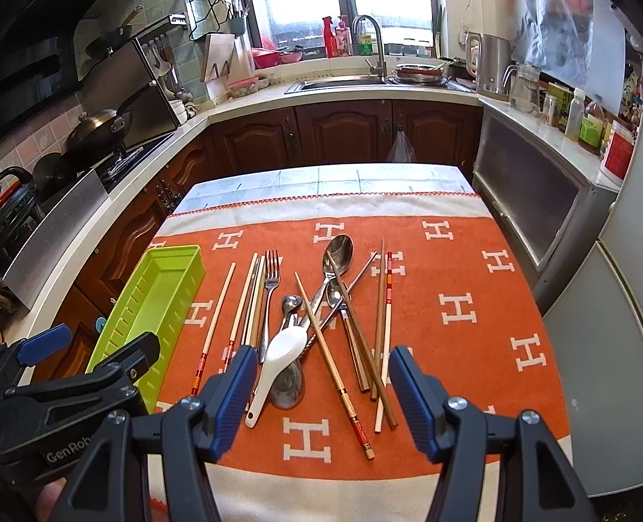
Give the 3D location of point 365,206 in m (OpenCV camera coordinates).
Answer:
(0.076, -0.095, 0.460)

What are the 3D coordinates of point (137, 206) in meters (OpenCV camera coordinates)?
(-0.477, -0.151, 0.571)

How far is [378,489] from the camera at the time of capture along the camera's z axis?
0.172 m

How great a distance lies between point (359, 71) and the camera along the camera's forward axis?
3.801ft

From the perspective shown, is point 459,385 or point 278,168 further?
point 278,168

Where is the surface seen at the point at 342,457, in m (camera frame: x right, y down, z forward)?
(0.020, 0.181, 0.200)

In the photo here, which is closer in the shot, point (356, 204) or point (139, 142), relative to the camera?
point (356, 204)

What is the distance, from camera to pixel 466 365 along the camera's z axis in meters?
0.246

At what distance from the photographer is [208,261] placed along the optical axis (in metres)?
0.411

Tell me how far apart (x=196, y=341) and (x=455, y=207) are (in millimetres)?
469

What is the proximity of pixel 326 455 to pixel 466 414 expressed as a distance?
19.4 cm

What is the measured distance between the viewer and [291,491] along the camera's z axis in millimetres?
178

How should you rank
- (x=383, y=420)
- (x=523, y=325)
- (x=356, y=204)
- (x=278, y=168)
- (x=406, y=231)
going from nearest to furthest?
(x=383, y=420) < (x=523, y=325) < (x=406, y=231) < (x=356, y=204) < (x=278, y=168)

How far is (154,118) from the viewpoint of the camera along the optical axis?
0.791 meters

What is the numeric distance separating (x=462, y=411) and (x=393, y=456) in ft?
0.598

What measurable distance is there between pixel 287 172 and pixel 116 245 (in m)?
0.447

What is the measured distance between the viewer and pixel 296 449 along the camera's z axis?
0.210 meters

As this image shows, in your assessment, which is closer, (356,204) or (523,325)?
(523,325)

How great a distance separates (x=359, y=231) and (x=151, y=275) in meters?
0.353

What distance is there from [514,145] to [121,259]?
1.162 meters

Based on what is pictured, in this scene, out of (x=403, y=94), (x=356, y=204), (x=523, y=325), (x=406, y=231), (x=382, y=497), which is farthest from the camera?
(x=403, y=94)

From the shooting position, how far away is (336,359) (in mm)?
275

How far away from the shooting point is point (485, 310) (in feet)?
0.948
